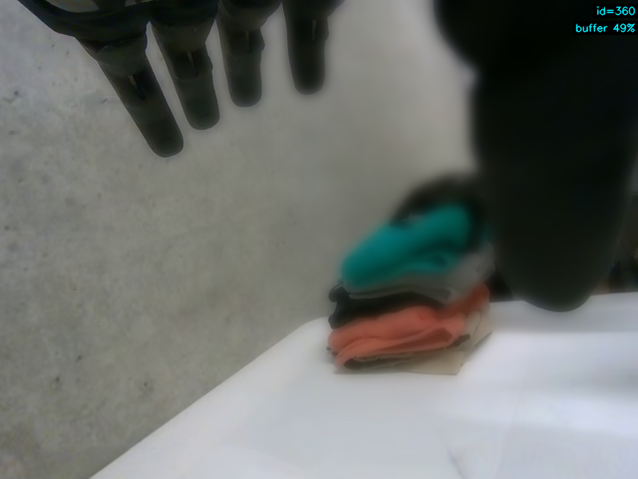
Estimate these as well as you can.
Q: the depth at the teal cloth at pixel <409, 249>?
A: 0.561 metres
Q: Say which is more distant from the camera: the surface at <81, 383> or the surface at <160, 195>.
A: The surface at <160, 195>
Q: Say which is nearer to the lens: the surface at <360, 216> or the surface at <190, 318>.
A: The surface at <190, 318>
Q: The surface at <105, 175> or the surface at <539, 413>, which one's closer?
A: The surface at <539, 413>
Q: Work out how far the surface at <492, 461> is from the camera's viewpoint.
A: 0.365 metres
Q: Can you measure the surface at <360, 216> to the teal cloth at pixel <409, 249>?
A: 0.733 metres
